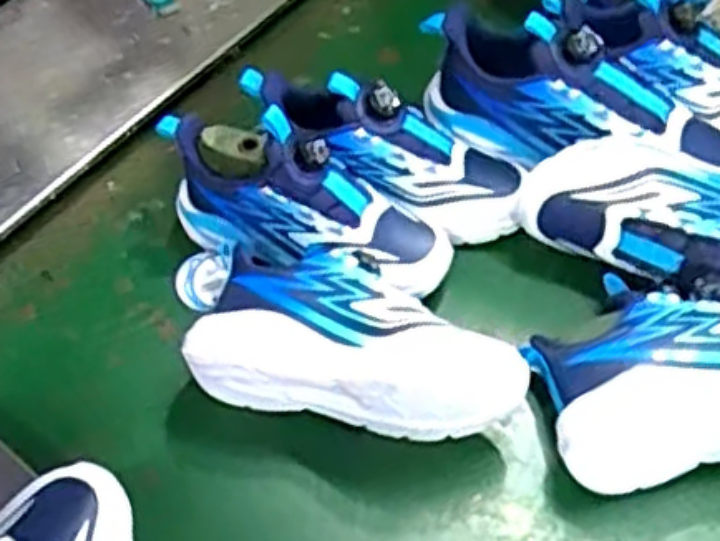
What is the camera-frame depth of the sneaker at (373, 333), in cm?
69.7
